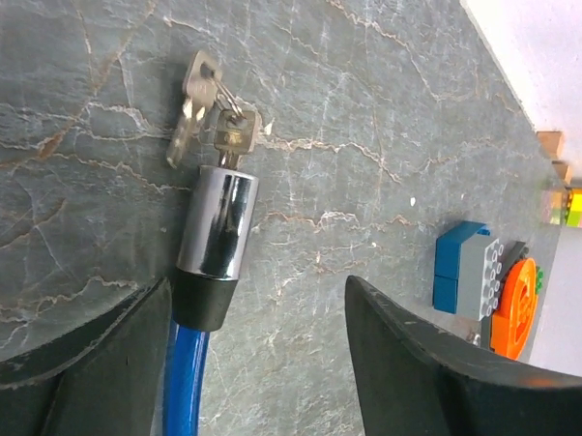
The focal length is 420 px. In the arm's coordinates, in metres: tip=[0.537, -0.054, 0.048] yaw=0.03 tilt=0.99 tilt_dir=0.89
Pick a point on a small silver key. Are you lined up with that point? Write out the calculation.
Small silver key: at (199, 86)
Where the gripper would land if lowered straight down: (236, 279)
Error right in the picture ≈ 0.001 m
Error up in the picture ≈ 0.071 m
Picture right, in the arm's axes = (cos(yaw), sin(yaw)) = (cos(0.03), sin(0.03)) = (1.000, 0.030)
Picture up, in the arm's axes = (-sin(yaw), cos(yaw)) = (-0.030, 1.000)
Move = error right × picture right + error up × picture up = 0.001 × (1.000, 0.030) + 0.071 × (-0.030, 1.000) = (-0.001, 0.071) m
Target = tip + move = (0.537, -0.054) + (-0.001, 0.071) = (0.536, 0.017) m
Length of the move = √((-0.001)² + 0.071²) = 0.071 m
Lined up (within 0.02 m)? 0.071 ≥ 0.02, so no
